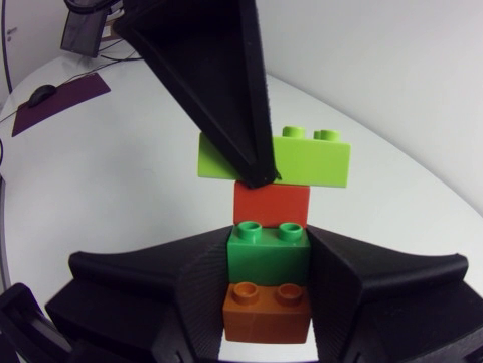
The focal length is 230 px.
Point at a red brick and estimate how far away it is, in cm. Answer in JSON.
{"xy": [273, 205], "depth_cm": 9.5}
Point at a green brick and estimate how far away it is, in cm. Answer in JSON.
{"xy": [268, 248], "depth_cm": 8.3}
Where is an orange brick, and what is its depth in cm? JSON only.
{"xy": [267, 312], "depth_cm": 7.0}
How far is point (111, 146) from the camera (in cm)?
35.9
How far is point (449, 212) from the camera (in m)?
0.426
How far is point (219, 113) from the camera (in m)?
0.077
